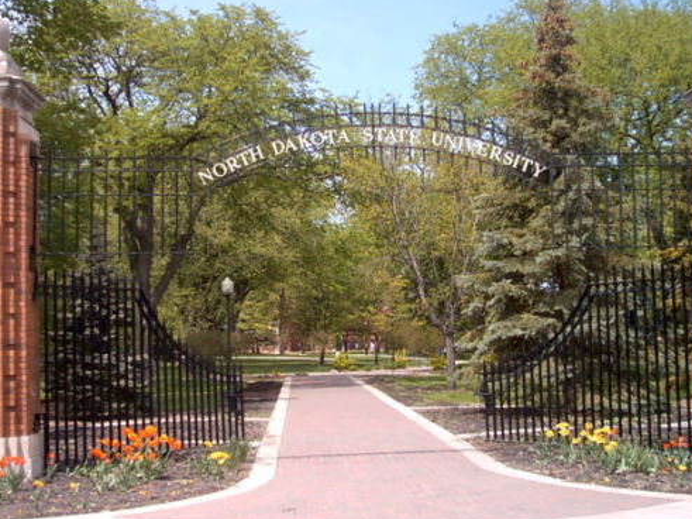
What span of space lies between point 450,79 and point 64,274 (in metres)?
31.2

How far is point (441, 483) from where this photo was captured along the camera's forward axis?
945 centimetres

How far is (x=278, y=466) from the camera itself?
35.8ft

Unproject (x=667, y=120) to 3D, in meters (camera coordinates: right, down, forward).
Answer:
(10.55, -4.56, 26.63)

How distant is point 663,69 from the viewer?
87.4 feet

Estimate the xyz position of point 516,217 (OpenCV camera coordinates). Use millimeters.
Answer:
(3547, -867, 16909)

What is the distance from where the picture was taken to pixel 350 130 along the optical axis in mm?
11476

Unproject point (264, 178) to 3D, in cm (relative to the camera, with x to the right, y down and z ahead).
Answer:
(-252, -250, 2499)

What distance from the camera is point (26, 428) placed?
9.33 meters

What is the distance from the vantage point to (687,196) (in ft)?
34.3

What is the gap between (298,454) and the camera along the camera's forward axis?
11890 mm

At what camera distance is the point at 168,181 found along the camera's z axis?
26.2m

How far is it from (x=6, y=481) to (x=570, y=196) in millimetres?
11064

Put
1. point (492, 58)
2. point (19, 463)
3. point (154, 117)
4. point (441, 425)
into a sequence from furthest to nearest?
point (492, 58) → point (154, 117) → point (441, 425) → point (19, 463)

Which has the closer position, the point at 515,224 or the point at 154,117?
the point at 515,224

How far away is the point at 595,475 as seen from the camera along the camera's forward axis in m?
9.51

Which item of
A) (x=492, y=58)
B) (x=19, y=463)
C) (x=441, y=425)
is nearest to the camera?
(x=19, y=463)

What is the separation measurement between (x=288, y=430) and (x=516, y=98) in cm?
808

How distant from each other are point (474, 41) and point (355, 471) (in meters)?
31.5

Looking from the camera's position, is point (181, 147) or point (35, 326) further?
point (181, 147)

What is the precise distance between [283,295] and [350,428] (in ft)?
115

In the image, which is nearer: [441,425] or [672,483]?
[672,483]

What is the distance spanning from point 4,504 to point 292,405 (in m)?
12.4
